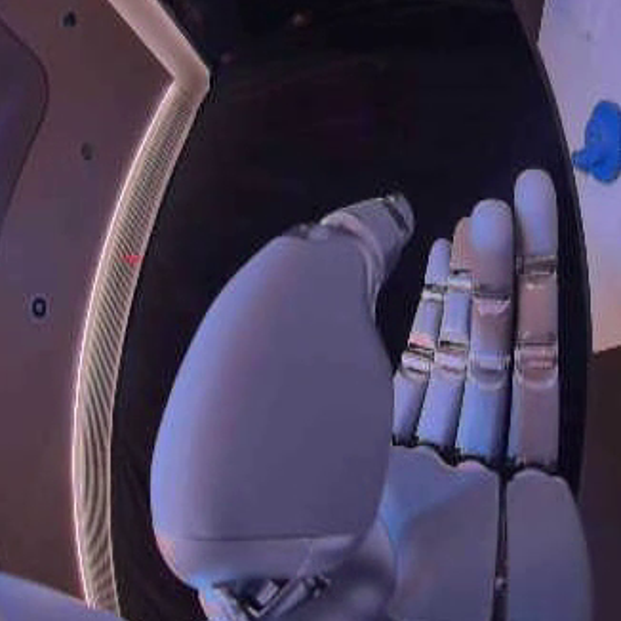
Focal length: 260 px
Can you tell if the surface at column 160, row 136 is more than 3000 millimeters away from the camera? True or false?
False

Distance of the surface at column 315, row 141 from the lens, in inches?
Depth: 32.4 inches.

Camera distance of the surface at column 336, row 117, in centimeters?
Roughly 79.8 centimeters.

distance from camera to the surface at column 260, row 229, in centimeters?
The camera is 87.4 centimeters from the surface at column 260, row 229.

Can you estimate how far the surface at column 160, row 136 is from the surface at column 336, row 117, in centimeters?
Somewhere around 111.2 centimeters.

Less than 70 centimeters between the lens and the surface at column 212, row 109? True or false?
False

